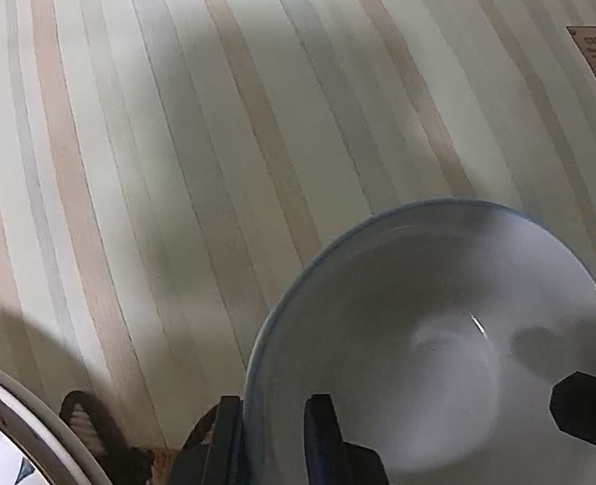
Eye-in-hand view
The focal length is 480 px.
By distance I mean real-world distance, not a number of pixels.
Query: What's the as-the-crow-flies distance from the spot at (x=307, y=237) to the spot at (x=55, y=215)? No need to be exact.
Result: 12 cm.
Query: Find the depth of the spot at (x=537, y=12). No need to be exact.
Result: 27 cm.
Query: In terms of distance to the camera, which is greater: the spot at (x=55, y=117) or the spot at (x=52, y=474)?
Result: The spot at (x=55, y=117).
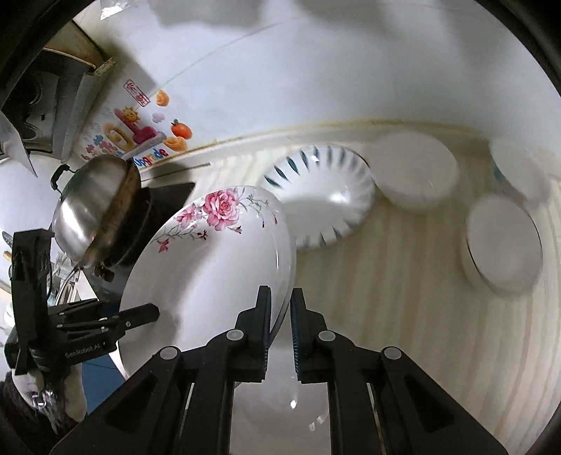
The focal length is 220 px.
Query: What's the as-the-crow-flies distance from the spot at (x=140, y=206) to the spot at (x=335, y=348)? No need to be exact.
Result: 48 cm.
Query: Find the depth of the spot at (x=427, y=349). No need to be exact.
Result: 17 cm.
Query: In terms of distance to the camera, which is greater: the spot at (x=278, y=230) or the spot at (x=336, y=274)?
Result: The spot at (x=336, y=274).
